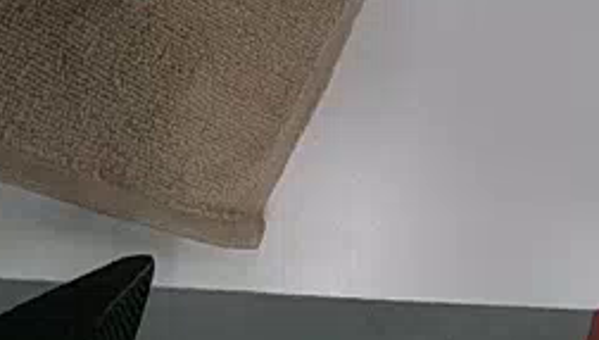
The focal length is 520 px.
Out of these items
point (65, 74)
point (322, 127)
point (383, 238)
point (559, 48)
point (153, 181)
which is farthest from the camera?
point (559, 48)

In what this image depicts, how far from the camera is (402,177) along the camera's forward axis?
263 mm

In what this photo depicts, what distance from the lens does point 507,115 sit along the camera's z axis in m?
0.29

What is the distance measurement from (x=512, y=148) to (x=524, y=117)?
0.067ft

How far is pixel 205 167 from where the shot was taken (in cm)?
21.4

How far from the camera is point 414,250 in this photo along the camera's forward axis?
277 mm

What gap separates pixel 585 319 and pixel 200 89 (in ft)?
6.86

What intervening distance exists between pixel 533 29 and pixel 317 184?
165mm

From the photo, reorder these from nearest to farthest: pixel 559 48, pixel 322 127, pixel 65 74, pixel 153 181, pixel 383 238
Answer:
pixel 65 74
pixel 153 181
pixel 322 127
pixel 383 238
pixel 559 48

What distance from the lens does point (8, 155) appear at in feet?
0.59

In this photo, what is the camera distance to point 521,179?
30.8cm

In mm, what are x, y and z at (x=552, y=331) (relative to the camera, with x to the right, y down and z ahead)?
(895, 572, 1783)

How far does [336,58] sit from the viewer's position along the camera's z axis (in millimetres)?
231

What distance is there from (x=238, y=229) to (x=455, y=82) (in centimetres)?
13.8

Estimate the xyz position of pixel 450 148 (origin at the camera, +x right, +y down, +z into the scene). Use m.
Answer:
(0.082, -0.012, 0.275)

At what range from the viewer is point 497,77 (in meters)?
0.28

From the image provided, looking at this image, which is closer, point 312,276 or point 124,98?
point 124,98

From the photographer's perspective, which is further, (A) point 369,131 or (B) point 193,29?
(A) point 369,131

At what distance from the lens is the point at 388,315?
141.1 centimetres

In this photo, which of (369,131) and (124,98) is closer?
(124,98)

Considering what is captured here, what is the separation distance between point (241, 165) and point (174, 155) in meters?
0.03

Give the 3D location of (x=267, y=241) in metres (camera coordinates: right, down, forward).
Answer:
(-0.013, 0.031, 0.234)

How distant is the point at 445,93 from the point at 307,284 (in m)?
0.12
